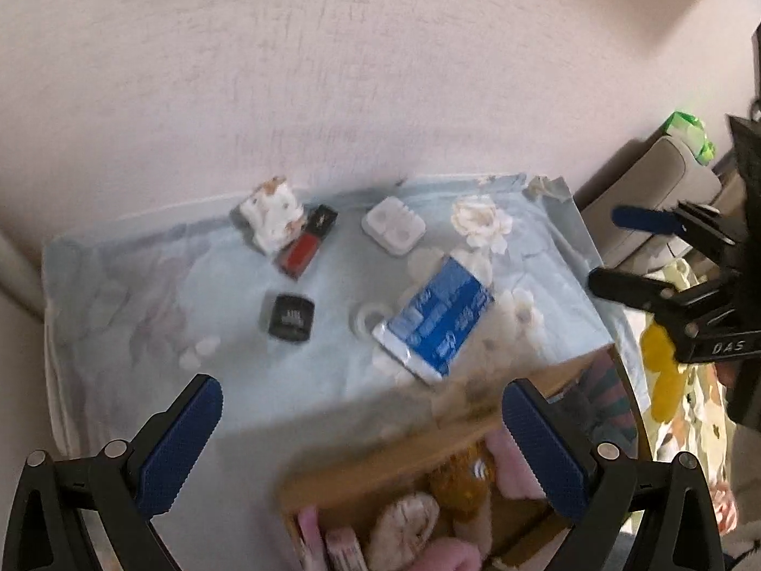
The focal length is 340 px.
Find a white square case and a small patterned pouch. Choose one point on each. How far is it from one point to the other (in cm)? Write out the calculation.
White square case: pixel (393, 224), depth ~ 36.8 cm
Small patterned pouch: pixel (274, 213), depth ~ 27.7 cm
Offset in the image plane ~ 11.2 cm
Depth offset = 36.8 - 27.7 = 9.1 cm
Total distance = sqrt(offset in the image plane**2 + depth offset**2) = sqrt(11.2**2 + 9.1**2) = 14.4 cm
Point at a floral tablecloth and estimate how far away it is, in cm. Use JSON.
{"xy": [146, 300], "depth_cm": 27.4}
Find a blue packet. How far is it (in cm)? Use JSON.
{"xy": [436, 321], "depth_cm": 32.0}
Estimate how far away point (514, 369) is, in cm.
35.4
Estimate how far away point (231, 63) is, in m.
0.17
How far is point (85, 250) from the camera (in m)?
0.24
